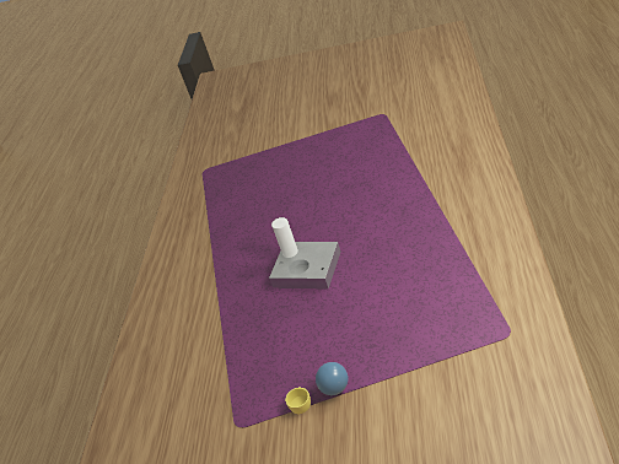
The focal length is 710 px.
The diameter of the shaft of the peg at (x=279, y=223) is 1.1 inches.
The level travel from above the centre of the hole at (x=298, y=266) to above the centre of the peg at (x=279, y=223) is 1.7 inches.
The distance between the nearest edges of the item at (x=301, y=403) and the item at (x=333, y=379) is 0.6 inches.
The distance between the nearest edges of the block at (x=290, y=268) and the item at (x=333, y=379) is 7.0 inches.
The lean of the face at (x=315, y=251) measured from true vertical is 90°.
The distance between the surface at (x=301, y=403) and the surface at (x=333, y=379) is 2.6 inches.
